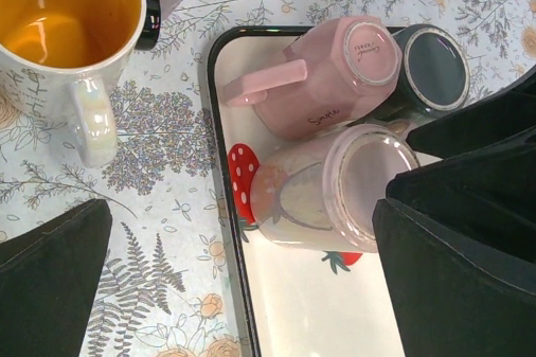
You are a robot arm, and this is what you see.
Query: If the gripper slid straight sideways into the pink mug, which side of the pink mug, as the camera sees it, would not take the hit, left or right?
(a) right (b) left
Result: (a) right
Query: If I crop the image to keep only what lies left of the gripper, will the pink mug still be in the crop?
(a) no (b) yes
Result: (a) no
